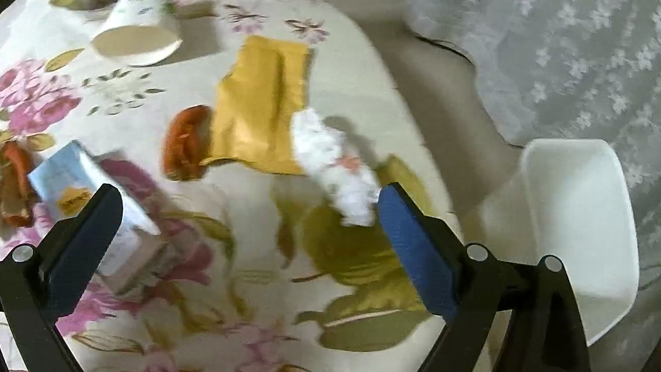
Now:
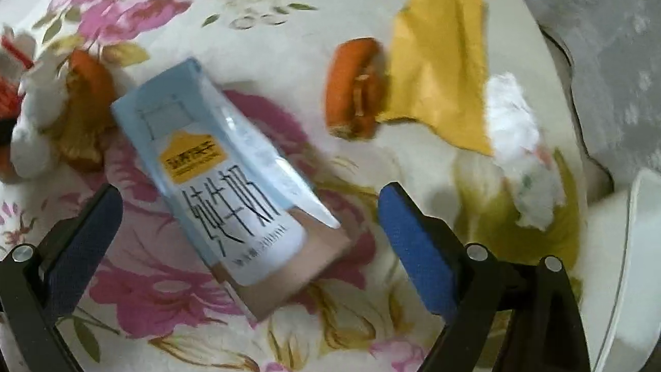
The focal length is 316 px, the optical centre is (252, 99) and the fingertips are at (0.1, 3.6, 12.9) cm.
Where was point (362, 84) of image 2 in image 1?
[183, 140]
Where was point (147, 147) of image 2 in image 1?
[50, 199]
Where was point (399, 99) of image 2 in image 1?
[219, 146]
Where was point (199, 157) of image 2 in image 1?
[80, 202]
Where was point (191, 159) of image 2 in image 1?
[75, 203]
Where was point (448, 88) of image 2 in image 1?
[258, 130]
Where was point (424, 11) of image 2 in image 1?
[243, 73]
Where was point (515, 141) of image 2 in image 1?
[315, 159]
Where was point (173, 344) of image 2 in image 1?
[86, 336]
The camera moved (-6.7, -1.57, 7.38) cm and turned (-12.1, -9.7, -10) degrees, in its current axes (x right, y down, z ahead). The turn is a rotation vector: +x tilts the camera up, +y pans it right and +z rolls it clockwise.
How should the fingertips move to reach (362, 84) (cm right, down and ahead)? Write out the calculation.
Same point in image 1: (183, 140)
Lens distortion: small
Corrected for the turn = (183, 140) rotated by (12.1, 9.7, 10) degrees = (237, 65)
Parallax in x = 237 - 362 = -125 px
Pixels from centre = 237 - 252 = -15 px
Depth = (focal length * move right - pixels from centre * move ahead) / parallax = (316 * (-6.7) - (-15) * 7.38) / (-125) = (-2117.2 - (-110.7)) / (-125) = -2006.5 / (-125) = 16.1 cm
Right of the camera ≈ 5.9 cm
Down from the camera ≈ -0.8 cm
Offset = (right, down, depth) - fingertips = (5.9, -0.8, 16.1) - (0.1, 3.6, 12.9) = (5.8, -4.4, 3.2) cm
Would closing now pinch that exact spot? no
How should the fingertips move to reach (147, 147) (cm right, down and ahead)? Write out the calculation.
Same point in image 1: (50, 199)
Lens distortion: too large to triangulate
Depth by eye ≈ 13.1 cm
Right of the camera ≈ -4.6 cm
Down from the camera ≈ 2.1 cm
Offset = (right, down, depth) - fingertips = (-4.6, 2.1, 13.1) - (0.1, 3.6, 12.9) = (-4.7, -1.5, 0.2) cm
Would closing now pinch that exact spot? maybe
